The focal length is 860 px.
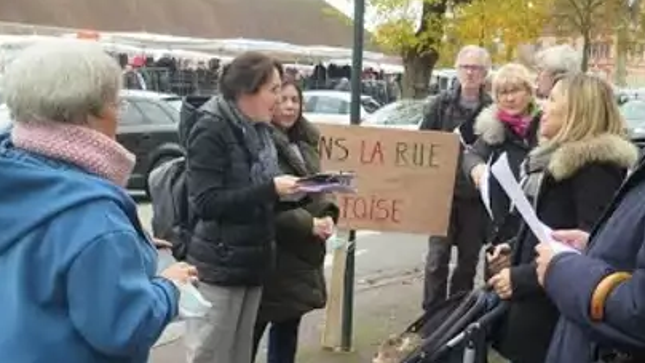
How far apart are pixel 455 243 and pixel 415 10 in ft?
41.4

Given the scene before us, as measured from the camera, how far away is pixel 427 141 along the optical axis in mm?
4760

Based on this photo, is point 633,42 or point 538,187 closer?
point 538,187

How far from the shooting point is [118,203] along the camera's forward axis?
6.71 feet

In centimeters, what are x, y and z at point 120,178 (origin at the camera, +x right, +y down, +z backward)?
(-51, -1, -215)

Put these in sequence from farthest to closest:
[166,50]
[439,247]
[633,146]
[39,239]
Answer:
[166,50], [439,247], [633,146], [39,239]

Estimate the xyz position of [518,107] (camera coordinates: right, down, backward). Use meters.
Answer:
(1.01, -0.38, -4.42)

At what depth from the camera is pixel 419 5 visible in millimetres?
17223

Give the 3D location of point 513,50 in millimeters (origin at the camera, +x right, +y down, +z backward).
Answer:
(4500, -3089, -20144)

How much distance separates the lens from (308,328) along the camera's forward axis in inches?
223

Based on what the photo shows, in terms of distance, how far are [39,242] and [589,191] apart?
73.6 inches

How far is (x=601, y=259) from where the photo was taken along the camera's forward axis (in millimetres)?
2080

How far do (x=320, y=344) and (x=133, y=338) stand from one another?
3.38 metres

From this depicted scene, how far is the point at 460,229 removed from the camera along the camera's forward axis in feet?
17.3

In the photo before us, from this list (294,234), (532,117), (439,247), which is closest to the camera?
(294,234)

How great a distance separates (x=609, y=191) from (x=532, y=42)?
1834 cm

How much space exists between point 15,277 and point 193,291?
0.50m

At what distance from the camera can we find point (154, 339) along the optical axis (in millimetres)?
2084

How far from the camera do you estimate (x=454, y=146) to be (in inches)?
187

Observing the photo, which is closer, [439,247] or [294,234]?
[294,234]

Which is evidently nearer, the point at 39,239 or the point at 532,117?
the point at 39,239

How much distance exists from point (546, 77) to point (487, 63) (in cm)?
93

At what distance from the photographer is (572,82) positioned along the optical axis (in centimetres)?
317
